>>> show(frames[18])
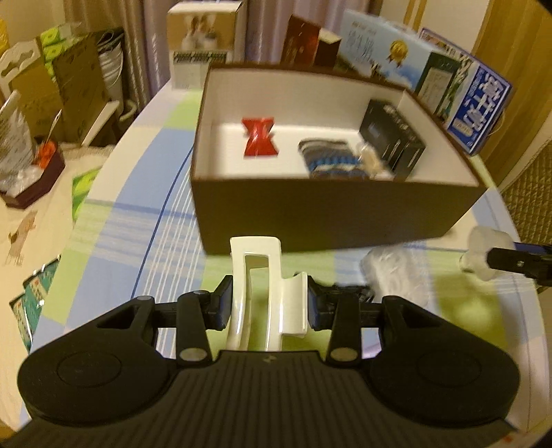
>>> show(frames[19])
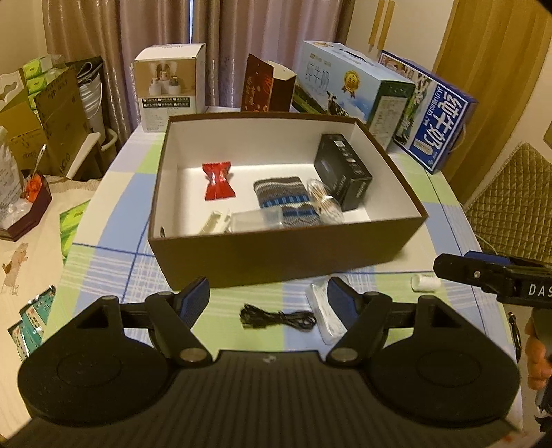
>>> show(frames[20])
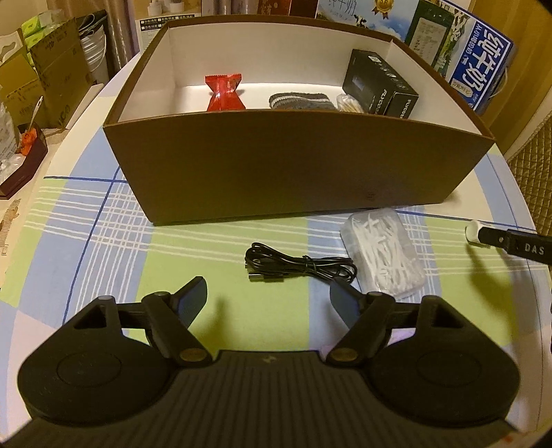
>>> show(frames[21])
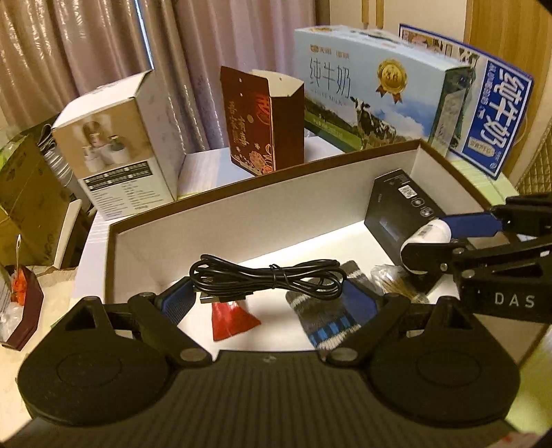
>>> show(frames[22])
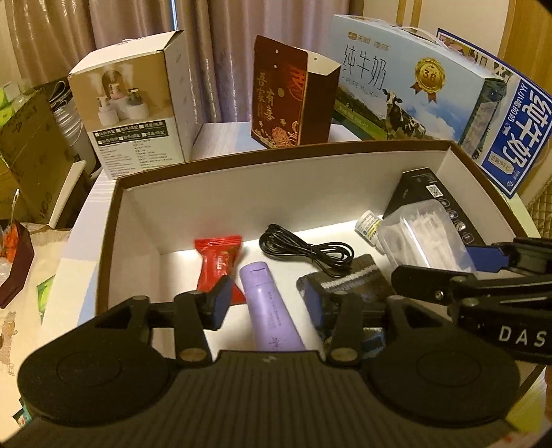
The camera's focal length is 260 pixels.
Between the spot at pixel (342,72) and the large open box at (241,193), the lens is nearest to the large open box at (241,193).
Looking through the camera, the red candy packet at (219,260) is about 9.2 inches away.
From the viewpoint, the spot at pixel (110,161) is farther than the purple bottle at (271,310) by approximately 4.0 inches.
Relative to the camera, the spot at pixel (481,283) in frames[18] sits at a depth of 11.4 inches.
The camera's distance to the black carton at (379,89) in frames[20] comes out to 11.1 inches.
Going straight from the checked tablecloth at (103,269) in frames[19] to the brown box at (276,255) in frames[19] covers 10.1 inches.
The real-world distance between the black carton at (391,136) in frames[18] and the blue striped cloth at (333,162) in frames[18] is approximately 4.3 inches.
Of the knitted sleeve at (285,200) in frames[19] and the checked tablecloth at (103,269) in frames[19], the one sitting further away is the knitted sleeve.
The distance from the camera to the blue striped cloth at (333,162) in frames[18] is 13.8 inches.
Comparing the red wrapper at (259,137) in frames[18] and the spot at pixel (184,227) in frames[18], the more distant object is the red wrapper at (259,137) in frames[18].
